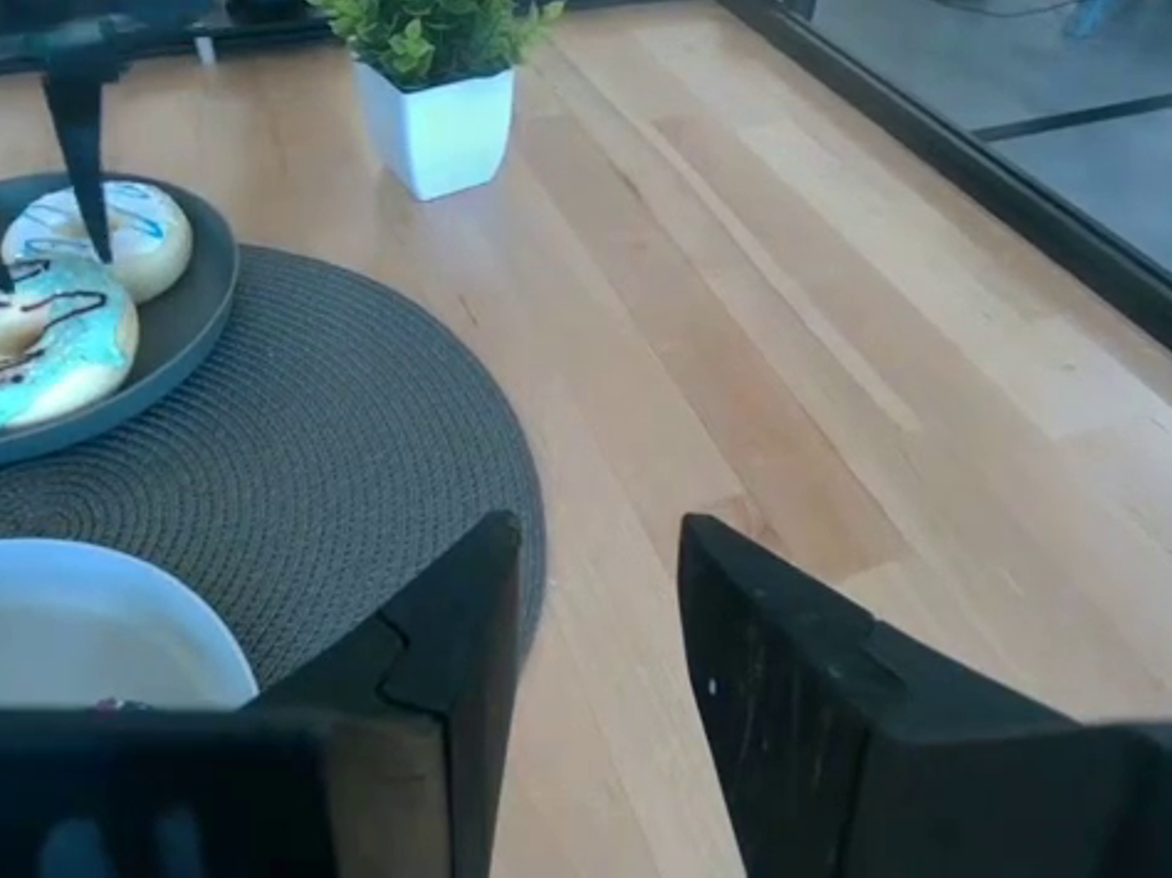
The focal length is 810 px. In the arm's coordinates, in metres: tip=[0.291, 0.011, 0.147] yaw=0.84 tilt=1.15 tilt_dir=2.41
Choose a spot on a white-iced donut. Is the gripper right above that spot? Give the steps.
White-iced donut: at (38, 345)
Going straight down, the gripper lands: below the picture
Error right in the picture: about -0.211 m
Error up in the picture: about 0.194 m
Picture right, in the arm's axes = (cos(yaw), sin(yaw)) = (cos(0.84), sin(0.84)) = (0.667, 0.745)
Picture up, in the arm's axes = (-sin(yaw), cos(yaw)) = (-0.745, 0.667)
Move = error right * picture right + error up * picture up = -0.211 * (0.667, 0.745) + 0.194 * (-0.745, 0.667) = (-0.285, -0.028) m
Goal = tip + move = (0.291, 0.011) + (-0.285, -0.028) = (0.006, -0.017) m
Distance to move = sqrt((-0.285)^2 + (-0.028)^2) = 0.286 m
Lined up (within 0.02 m)? 0.286 >= 0.02, so no
